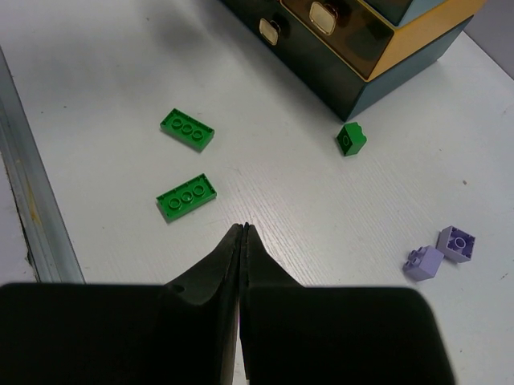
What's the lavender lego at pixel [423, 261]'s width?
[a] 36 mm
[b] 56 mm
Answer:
a
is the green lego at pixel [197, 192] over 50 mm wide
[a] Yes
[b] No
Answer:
b
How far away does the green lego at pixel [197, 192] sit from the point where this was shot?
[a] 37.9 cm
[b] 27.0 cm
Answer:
a
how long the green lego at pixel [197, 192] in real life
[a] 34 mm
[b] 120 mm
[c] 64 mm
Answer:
c
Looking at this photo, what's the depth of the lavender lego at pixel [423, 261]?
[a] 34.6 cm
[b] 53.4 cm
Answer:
a
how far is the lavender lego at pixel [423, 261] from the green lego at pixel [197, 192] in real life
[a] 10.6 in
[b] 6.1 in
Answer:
a
